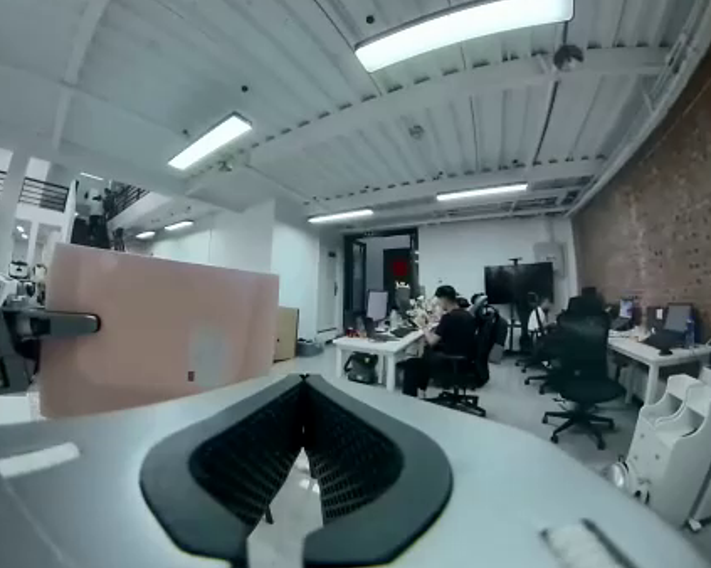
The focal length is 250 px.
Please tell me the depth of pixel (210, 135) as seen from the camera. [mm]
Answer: 1692 millimeters, roughly.
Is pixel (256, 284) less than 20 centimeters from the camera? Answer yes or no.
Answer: No.
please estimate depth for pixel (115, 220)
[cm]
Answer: Approximately 434.0 centimeters.
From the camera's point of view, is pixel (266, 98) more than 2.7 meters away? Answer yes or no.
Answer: No.
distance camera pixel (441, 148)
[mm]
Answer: 2837 millimeters from the camera.
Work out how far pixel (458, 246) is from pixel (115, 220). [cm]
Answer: Estimated: 796.0 centimeters.
